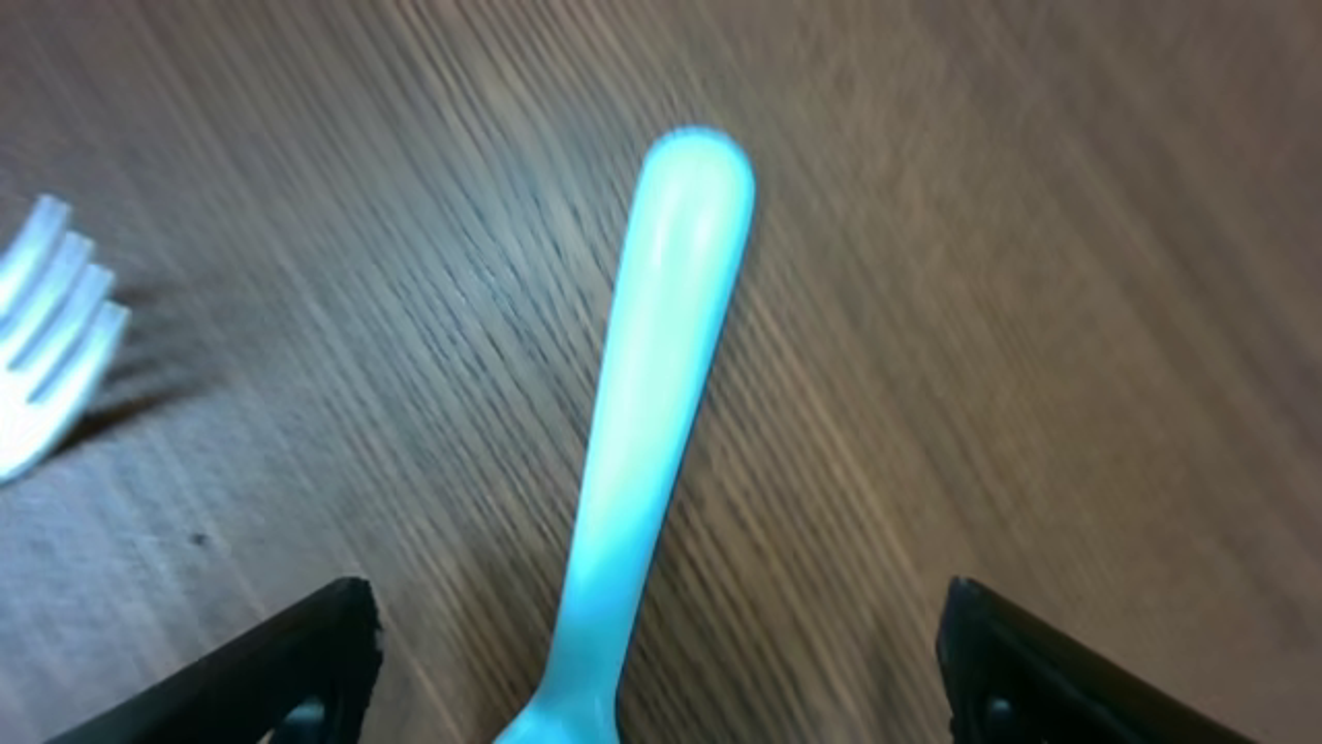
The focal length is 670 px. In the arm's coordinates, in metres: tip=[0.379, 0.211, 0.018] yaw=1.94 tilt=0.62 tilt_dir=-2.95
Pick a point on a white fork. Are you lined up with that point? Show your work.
White fork: at (63, 323)
Going straight down, the gripper lands at: (638, 583)
Error right in the picture ~ -0.101 m
Error up in the picture ~ 0.043 m
Picture right, in the arm's axes = (cos(yaw), sin(yaw)) = (cos(1.94), sin(1.94)) = (-0.361, 0.933)
Picture up, in the arm's axes = (-sin(yaw), cos(yaw)) = (-0.933, -0.361)
Move = error right * picture right + error up * picture up = -0.101 * (-0.361, 0.933) + 0.043 * (-0.933, -0.361) = (-0.004, -0.110) m
Target = tip + move = (0.379, 0.211) + (-0.004, -0.110) = (0.375, 0.101) m
Distance to move = sqrt((-0.004)**2 + (-0.110)**2) = 0.110 m
Lined up (within 0.02 m)? 0.110 >= 0.02, so no
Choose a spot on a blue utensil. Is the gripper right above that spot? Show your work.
Blue utensil: at (690, 215)
Going straight down, the gripper lands at: (638, 583)
Error right in the picture ~ 0.008 m
Error up in the picture ~ 0.067 m
Picture right, in the arm's axes = (cos(yaw), sin(yaw)) = (cos(1.94), sin(1.94)) = (-0.361, 0.933)
Picture up, in the arm's axes = (-sin(yaw), cos(yaw)) = (-0.933, -0.361)
Move = error right * picture right + error up * picture up = 0.008 * (-0.361, 0.933) + 0.067 * (-0.933, -0.361) = (-0.065, -0.017) m
Target = tip + move = (0.379, 0.211) + (-0.065, -0.017) = (0.314, 0.194) m
Distance to move = sqrt((-0.065)**2 + (-0.017)**2) = 0.067 m
Lined up (within 0.02 m)? 0.067 >= 0.02, so no
